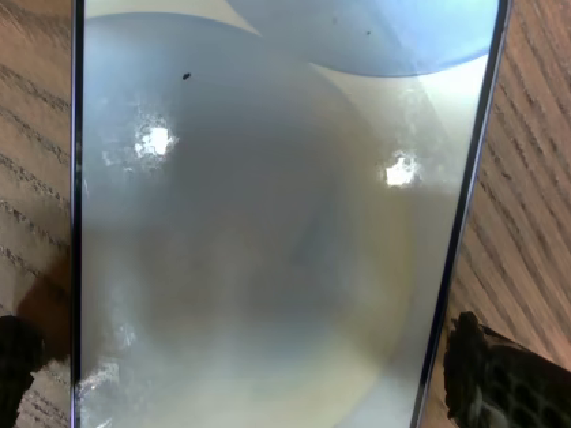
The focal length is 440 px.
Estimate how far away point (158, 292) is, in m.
0.092
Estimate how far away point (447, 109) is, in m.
0.087
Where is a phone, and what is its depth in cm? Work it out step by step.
Pixel: (286, 60)
Endpoints: (72, 185), (472, 185)
Size in the image = 472 - 72 = 400 px
True size ≈ 8.2 cm
Depth = focal length * true size / size in the image = 440 * 8.2 / 400 = 9.0 cm
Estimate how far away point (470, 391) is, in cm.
8.8
